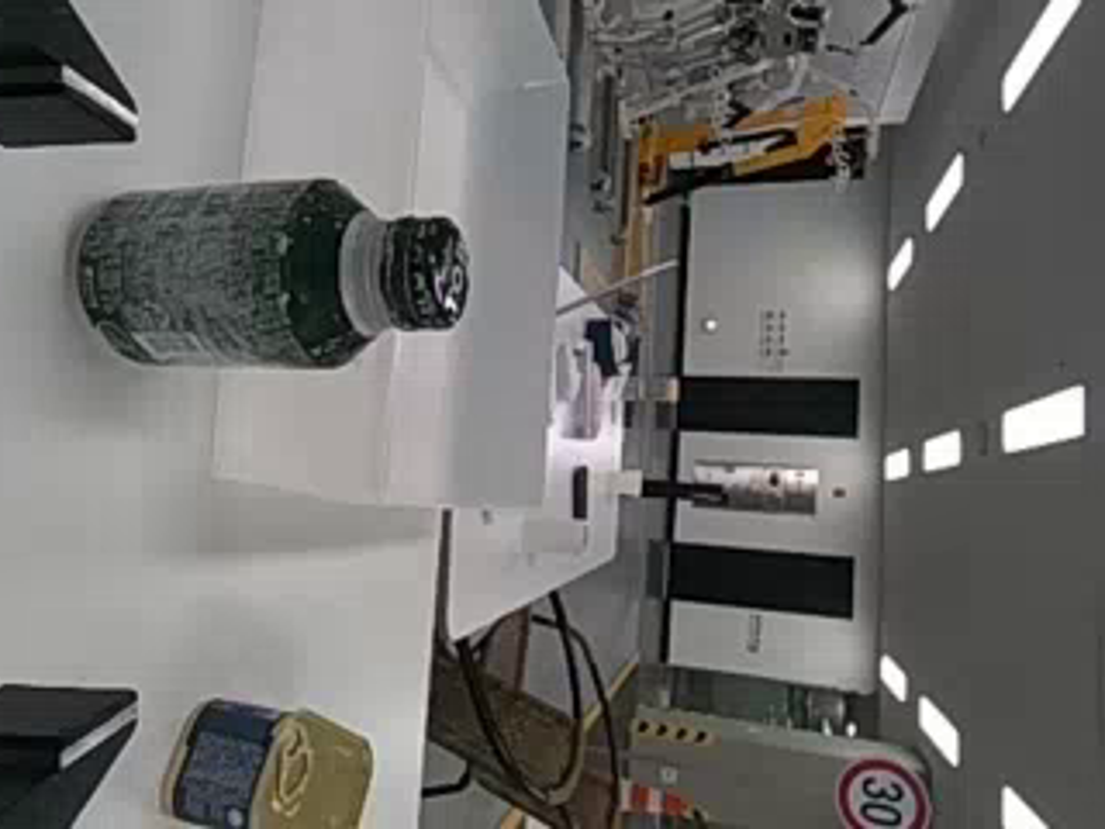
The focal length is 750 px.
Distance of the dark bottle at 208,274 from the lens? approx. 24.2 cm
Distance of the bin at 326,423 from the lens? approx. 31.8 cm
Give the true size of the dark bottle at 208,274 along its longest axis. approx. 13.8 cm
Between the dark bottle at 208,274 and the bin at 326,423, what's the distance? approx. 9.3 cm
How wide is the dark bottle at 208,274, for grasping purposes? approx. 5.9 cm
